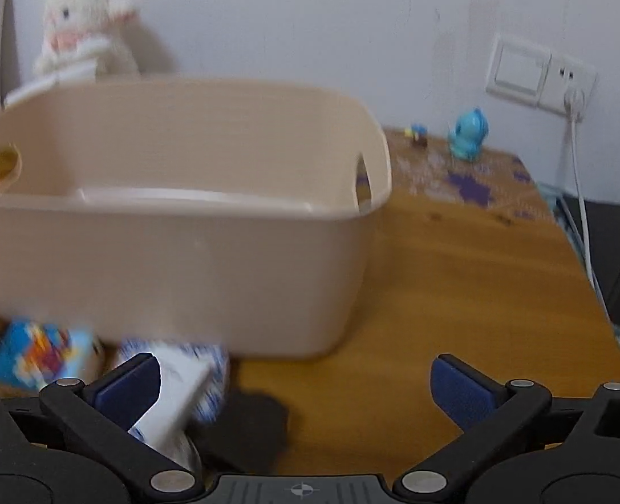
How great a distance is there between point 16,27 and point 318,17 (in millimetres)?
523

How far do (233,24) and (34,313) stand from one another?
1.563 feet

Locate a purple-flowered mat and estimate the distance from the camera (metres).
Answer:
(464,177), 0.498 metres

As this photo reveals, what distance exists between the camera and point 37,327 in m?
0.227

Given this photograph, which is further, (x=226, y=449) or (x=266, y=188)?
(x=266, y=188)

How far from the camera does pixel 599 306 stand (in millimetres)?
332

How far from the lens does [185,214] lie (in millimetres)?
171

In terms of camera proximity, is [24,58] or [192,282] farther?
[24,58]

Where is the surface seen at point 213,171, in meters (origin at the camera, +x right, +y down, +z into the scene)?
(-0.086, -0.072, 0.373)

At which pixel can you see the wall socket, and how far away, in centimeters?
(569,84), 51.0 centimeters

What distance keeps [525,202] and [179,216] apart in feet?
1.429

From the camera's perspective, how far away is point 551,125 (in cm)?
55.6

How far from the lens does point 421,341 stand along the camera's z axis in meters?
0.285

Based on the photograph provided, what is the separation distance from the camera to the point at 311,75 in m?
0.570

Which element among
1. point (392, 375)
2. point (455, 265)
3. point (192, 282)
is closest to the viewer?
point (192, 282)

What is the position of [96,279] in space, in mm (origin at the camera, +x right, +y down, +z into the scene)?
(-108, 13, 198)

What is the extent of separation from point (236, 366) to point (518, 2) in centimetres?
56.7

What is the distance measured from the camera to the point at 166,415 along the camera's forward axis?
0.599ft

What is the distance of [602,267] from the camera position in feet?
1.461
